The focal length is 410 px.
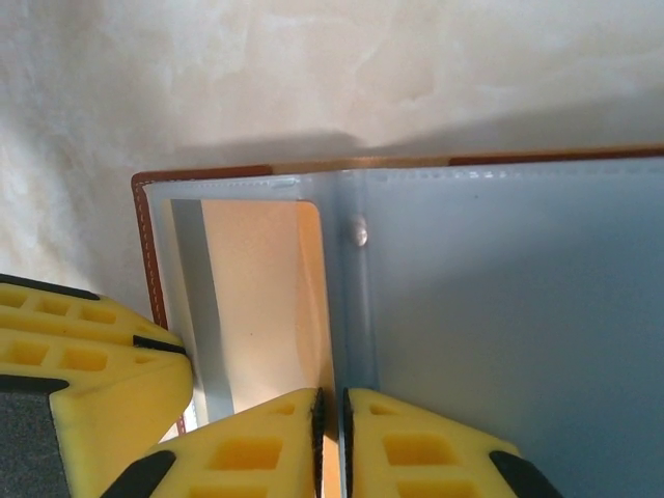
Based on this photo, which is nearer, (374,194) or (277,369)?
(374,194)

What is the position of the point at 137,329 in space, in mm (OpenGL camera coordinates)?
(-59, -23, -123)

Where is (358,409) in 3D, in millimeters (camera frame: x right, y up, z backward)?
(5, -30, -78)

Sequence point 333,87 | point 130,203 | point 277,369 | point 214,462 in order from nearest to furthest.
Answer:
1. point 214,462
2. point 333,87
3. point 277,369
4. point 130,203

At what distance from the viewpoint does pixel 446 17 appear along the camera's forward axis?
7.0cm

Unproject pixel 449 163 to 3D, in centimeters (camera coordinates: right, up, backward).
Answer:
(2.1, 1.6, -7.4)

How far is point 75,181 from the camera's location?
0.158 m

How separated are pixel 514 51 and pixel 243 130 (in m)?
0.064

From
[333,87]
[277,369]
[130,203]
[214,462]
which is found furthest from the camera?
[130,203]

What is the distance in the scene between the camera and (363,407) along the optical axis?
3.10 inches

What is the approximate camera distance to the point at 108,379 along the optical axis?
0.095 m

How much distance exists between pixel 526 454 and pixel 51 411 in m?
0.094

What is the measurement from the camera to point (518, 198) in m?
0.067

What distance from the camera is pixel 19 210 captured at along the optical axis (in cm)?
19.7

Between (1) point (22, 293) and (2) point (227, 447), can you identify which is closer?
(2) point (227, 447)

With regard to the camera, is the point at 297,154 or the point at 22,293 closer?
the point at 297,154

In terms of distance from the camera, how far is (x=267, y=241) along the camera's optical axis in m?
0.104

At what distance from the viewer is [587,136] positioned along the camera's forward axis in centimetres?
6.2

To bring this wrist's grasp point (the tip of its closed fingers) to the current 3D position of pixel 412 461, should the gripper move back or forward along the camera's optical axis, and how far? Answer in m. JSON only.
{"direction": "back", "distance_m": 0.022}

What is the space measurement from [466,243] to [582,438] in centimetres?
3.7

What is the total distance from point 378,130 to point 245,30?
4.2cm

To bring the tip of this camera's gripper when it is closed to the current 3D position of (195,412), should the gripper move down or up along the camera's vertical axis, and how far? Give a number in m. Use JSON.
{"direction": "down", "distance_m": 0.018}

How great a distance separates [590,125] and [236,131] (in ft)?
0.254

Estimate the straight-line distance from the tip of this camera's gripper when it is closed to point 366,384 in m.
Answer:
0.009

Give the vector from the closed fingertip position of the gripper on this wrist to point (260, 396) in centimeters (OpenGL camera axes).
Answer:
(-2.0, -0.4, -2.0)

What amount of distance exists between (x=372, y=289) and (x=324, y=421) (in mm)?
35

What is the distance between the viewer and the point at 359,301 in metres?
0.091
